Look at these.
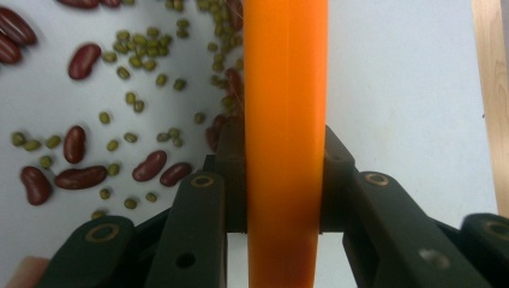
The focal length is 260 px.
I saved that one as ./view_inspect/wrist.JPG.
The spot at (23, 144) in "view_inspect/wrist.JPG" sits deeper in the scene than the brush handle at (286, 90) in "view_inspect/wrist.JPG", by 39 millimeters.
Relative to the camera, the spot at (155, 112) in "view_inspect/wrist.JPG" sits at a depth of 117 millimeters.
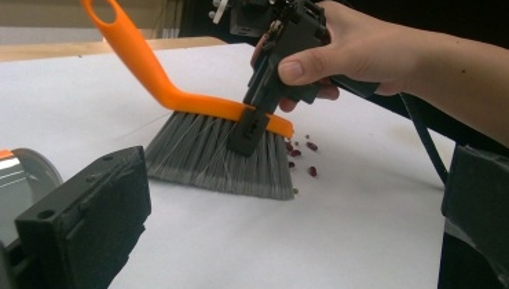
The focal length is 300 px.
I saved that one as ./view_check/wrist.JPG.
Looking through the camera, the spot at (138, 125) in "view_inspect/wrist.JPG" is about 115 millimeters away.
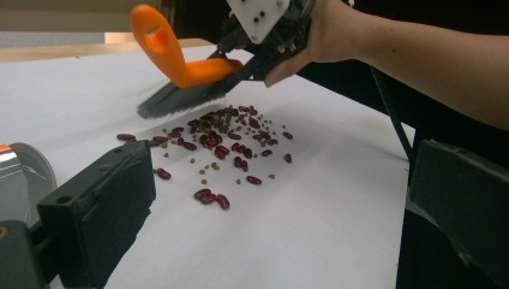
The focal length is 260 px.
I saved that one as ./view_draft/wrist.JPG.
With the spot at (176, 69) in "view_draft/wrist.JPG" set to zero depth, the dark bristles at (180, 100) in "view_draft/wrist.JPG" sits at 62 millimeters.
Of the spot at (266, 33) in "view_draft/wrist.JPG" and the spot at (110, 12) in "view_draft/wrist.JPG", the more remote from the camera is the spot at (110, 12) in "view_draft/wrist.JPG".
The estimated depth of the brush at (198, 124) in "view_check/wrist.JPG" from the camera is 255 millimeters.
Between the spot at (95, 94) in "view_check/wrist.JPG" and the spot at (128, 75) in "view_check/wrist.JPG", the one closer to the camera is the spot at (95, 94) in "view_check/wrist.JPG".
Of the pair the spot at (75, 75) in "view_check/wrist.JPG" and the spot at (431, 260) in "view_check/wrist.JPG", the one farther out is the spot at (75, 75) in "view_check/wrist.JPG".
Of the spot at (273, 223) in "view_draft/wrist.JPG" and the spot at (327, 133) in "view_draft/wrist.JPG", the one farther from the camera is the spot at (327, 133) in "view_draft/wrist.JPG".
